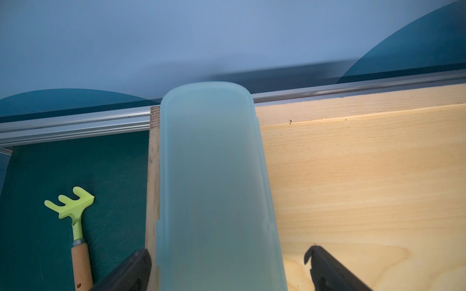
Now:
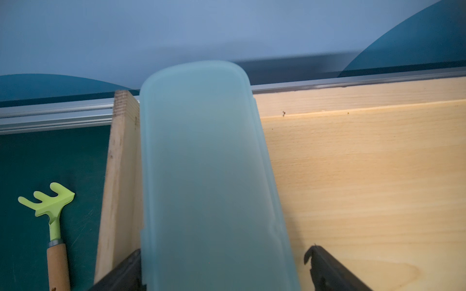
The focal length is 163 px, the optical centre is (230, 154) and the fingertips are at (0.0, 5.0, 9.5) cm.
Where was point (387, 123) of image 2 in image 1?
[380, 127]
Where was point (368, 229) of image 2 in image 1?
[366, 217]
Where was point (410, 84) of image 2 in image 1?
[399, 93]
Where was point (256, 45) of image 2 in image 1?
[259, 57]
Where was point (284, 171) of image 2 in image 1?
[292, 171]
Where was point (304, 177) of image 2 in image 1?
[309, 175]
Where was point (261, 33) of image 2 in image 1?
[263, 46]
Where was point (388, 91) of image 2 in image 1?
[380, 100]
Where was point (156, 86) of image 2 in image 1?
[173, 103]
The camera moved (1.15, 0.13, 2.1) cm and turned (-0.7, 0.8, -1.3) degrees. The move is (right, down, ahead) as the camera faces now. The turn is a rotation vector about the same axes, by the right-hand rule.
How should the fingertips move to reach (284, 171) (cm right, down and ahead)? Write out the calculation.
In image 1: (292, 171)
Lens distortion: small
With the camera's turn undone = (292, 171) rotated by (0.7, -0.8, 1.3) degrees = (289, 170)
Disparity in x = 289 - 284 = 5 px, too small to triangulate
Depth ≈ 12.8 cm
Right of the camera = (x - centre x) · depth / focal length = (284 - 230) · 12.8 / 163 = 4.2 cm
Down from the camera = (y - centre y) · depth / focal length = (171 - 154) · 12.8 / 163 = 1.3 cm
From the fingertips = (right, down, depth) - fingertips = (4.2, 1.3, 12.8) - (0.0, 5.0, 9.5) = (4.2, -3.7, 3.3) cm
Would the fingertips close on that exact spot? no
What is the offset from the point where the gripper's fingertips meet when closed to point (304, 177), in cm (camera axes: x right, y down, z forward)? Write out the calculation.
In image 1: (309, 175)
Lens distortion: small
With the camera's turn undone = (309, 175) rotated by (0.7, -0.8, 1.3) degrees = (306, 175)
Disparity in x = 306 - 304 = 2 px, too small to triangulate
Depth ≈ 12.7 cm
Right of the camera = (x - centre x) · depth / focal length = (304 - 230) · 12.7 / 163 = 5.8 cm
Down from the camera = (y - centre y) · depth / focal length = (177 - 154) · 12.7 / 163 = 1.8 cm
From the fingertips = (right, down, depth) - fingertips = (5.8, 1.8, 12.7) - (0.0, 5.0, 9.5) = (5.8, -3.2, 3.2) cm
Would the fingertips close on that exact spot? no
